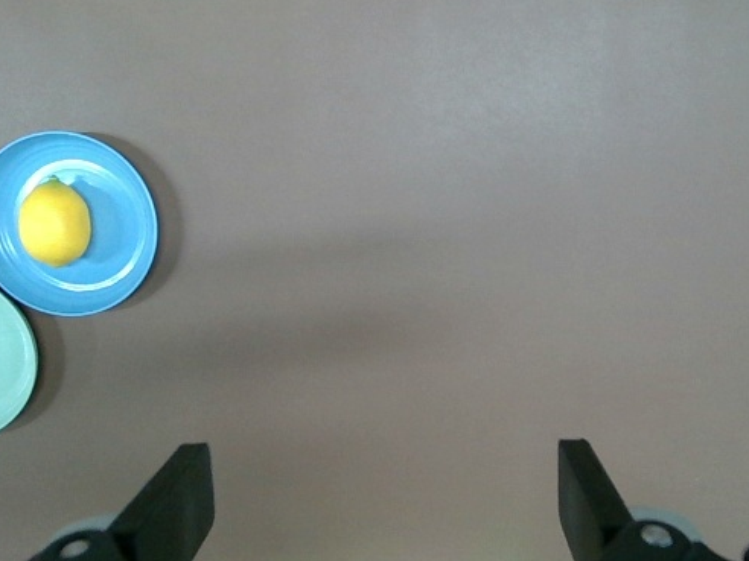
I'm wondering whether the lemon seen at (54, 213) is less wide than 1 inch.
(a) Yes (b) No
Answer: b
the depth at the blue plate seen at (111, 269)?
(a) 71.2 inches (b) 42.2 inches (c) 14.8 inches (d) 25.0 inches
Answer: d
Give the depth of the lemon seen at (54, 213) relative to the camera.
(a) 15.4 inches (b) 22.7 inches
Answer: b
